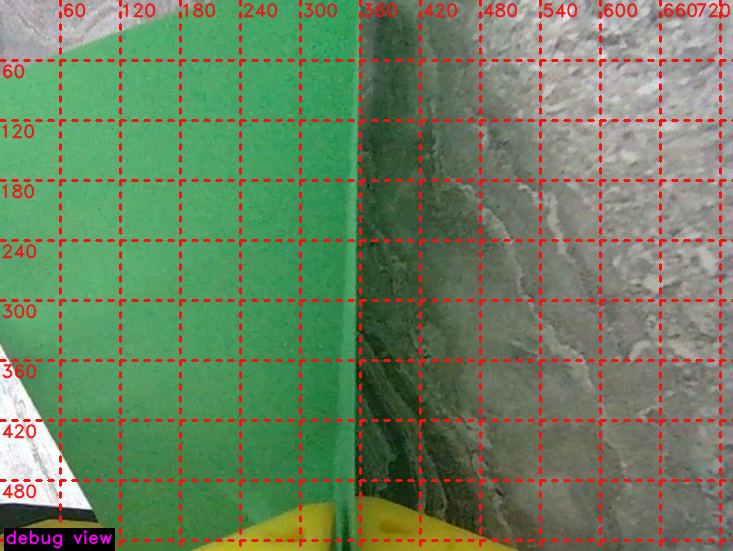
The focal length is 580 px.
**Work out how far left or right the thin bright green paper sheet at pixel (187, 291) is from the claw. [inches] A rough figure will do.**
1 in left

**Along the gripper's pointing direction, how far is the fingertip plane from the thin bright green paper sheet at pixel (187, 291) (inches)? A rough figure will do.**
approximately 1 in

